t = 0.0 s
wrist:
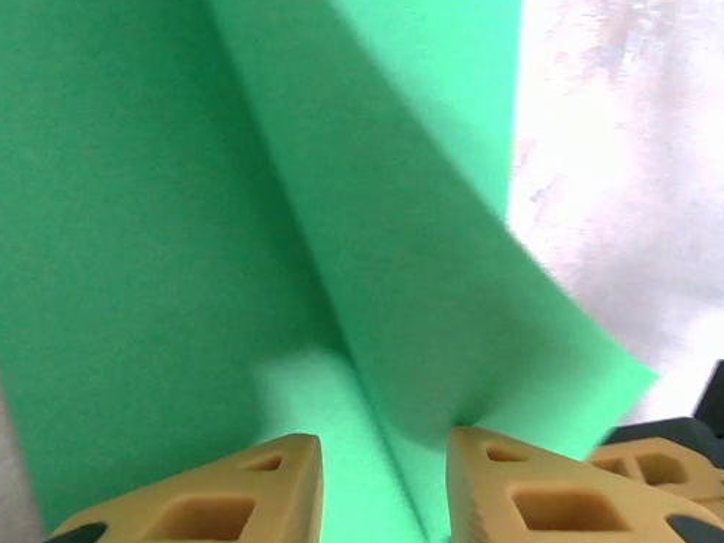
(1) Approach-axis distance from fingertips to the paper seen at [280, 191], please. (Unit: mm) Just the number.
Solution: 16
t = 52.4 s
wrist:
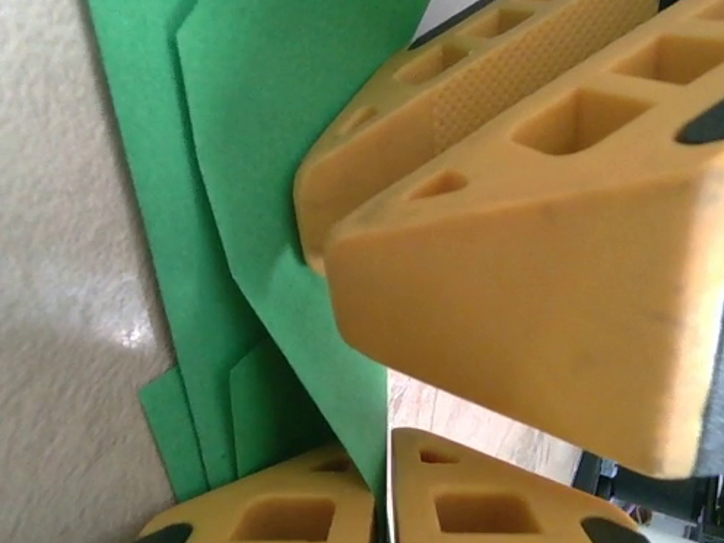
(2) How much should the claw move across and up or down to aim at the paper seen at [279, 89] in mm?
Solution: left 13; up 58
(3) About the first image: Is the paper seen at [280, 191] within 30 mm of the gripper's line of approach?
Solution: No.
